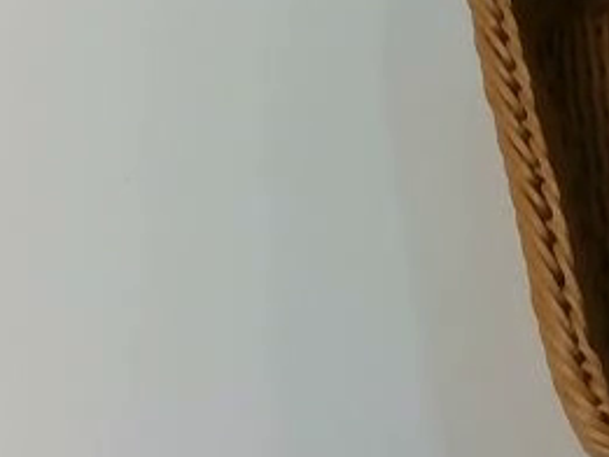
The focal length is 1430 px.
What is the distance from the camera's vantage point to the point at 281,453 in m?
0.47

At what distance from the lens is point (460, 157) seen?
55.5cm

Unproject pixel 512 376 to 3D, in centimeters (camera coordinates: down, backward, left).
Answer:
(5.1, -48.2, -7.1)

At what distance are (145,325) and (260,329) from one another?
0.130 feet

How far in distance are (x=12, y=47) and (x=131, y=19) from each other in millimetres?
50

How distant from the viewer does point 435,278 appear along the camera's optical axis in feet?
1.68

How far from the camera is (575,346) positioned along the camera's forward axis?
1.344 ft

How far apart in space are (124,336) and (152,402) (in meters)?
0.03

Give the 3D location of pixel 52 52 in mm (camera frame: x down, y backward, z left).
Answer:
(-72, -605, 103)

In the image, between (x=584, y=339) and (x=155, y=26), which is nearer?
(x=584, y=339)

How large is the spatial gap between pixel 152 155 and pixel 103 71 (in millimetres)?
54

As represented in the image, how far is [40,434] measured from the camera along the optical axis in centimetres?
47.7

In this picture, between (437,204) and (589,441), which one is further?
(437,204)

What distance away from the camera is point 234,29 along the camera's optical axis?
611 millimetres

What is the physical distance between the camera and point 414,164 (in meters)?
0.55

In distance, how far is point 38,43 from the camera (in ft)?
2.00

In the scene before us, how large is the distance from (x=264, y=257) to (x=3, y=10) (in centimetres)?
18.1

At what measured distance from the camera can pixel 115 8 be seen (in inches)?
24.55

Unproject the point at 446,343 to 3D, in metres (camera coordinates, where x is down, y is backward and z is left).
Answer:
(0.040, -0.493, -0.049)

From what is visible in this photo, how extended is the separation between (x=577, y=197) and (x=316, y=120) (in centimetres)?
11.2

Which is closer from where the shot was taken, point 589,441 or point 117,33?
point 589,441
